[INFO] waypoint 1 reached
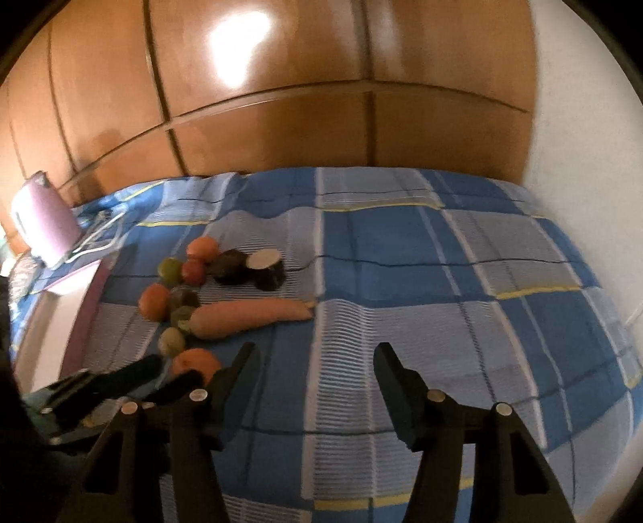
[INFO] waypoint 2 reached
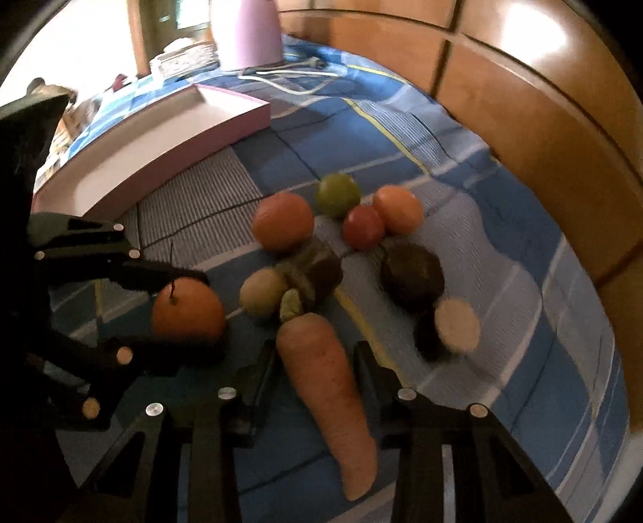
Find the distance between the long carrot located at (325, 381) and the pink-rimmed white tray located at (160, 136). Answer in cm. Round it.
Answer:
33 centimetres
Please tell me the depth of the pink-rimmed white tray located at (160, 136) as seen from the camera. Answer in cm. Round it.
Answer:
23 centimetres
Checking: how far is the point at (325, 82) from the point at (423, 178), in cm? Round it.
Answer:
29 centimetres
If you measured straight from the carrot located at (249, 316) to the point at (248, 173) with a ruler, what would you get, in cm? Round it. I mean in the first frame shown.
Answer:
36 centimetres
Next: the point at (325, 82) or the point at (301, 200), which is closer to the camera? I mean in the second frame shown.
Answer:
the point at (301, 200)
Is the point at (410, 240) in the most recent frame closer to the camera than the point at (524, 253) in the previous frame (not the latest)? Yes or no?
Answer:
yes
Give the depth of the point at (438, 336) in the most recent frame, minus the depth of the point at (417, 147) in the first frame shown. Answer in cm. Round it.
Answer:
-27 centimetres
